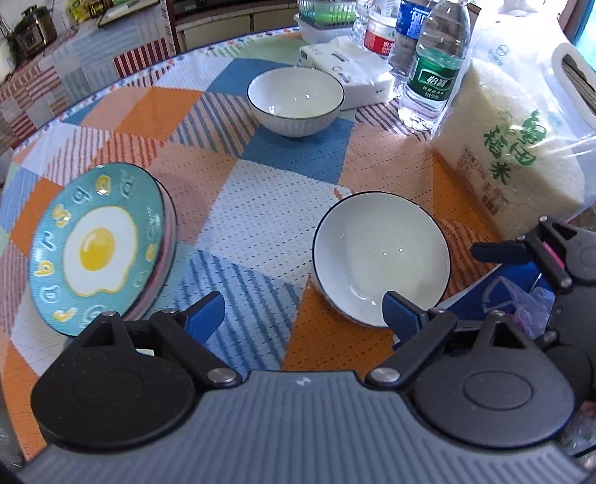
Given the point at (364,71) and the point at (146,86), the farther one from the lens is the point at (146,86).
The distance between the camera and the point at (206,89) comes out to 403 mm.
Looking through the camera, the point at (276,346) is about 234 mm away.
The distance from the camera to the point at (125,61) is 872 mm.
